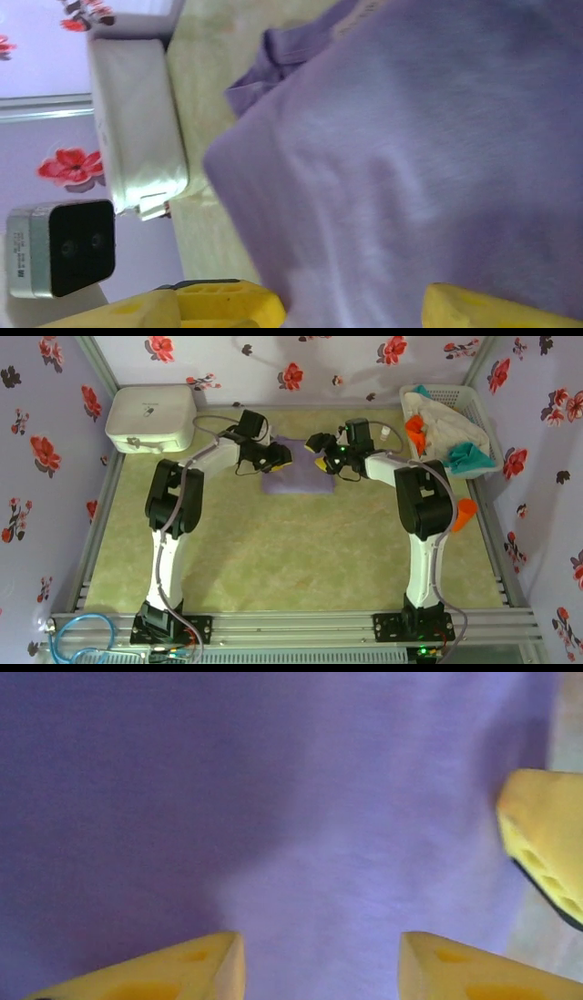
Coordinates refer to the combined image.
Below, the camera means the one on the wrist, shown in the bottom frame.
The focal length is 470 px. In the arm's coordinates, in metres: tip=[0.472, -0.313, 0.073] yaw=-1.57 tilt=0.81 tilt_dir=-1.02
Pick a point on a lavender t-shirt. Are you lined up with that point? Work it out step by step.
Lavender t-shirt: at (232, 707)
Going straight down, the gripper lands at: (208, 868)
Gap right in the picture ≈ 0.007 m
Gap up in the picture ≈ 0.044 m
Picture right, in the arm's axes = (cos(yaw), sin(yaw)) = (cos(-1.57), sin(-1.57)) = (0.001, -1.000)
Picture up, in the arm's axes = (-sin(yaw), cos(yaw)) = (1.000, 0.001)
Move = gap right · picture right + gap up · picture up = 0.007 · (0.001, -1.000) + 0.044 · (1.000, 0.001) = (0.044, -0.007) m
Goal = tip + move = (0.472, -0.313) + (0.044, -0.007) = (0.516, -0.320) m
Distance to move = √(0.044² + (-0.007)²) = 0.045 m
Lined up (within 0.02 m)? 0.045 ≥ 0.02, so no
